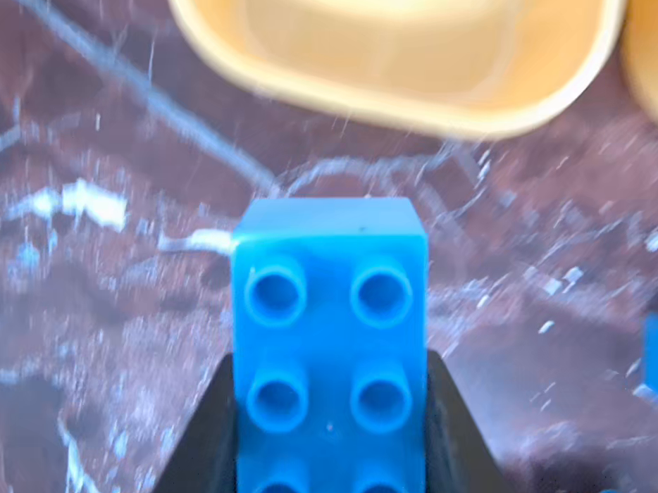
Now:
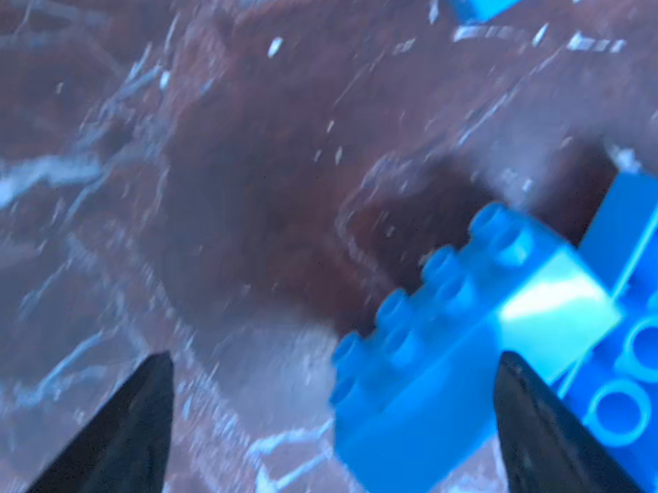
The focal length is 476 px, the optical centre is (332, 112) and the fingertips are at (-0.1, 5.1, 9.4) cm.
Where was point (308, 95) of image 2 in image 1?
[547, 363]
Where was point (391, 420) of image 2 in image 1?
out of view
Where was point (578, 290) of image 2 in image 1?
out of view
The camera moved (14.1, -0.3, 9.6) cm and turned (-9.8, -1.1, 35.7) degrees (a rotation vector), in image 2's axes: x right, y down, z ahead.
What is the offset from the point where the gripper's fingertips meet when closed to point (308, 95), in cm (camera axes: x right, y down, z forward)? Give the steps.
Same point in image 1: (547, 363)
Lens distortion: small
Corrected for the turn = (547, 363) rotated by (9.8, 1.1, -35.7) degrees = (626, 109)
Parallax in x = 626 - 308 = 318 px
Pixels from centre = 626 - 332 = 294 px
Depth = (focal length × move right - pixels from centre × move ahead) / parallax = (476 × 14.1 - 294 × 9.6) / 318 = (6711.6 - 2822.4) / 318 = 3889.2 / 318 = 12.2 cm
Right of the camera = (x - centre x) × depth / focal length = (308 - 332) × 12.2 / 476 = -0.6 cm
Down from the camera = (y - centre y) × depth / focal length = (95 - 112) × 12.2 / 476 = -0.4 cm
From the fingertips = (right, down, depth) - fingertips = (-0.6, -0.4, 12.2) - (-0.1, 5.1, 9.4) = (-0.5, -5.5, 2.8) cm
Between the fingers? no
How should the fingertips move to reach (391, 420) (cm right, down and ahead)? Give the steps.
Same point in image 1: out of view, so can't triangulate
Depth by eye ≈ 10.1 cm
Right of the camera ≈ 1.3 cm
Down from the camera ≈ 6.1 cm
From the fingertips = (right, down, depth) - fingertips = (1.3, 6.1, 10.1) - (-0.1, 5.1, 9.4) = (1.4, 1.0, 0.7) cm
Between the fingers? maybe
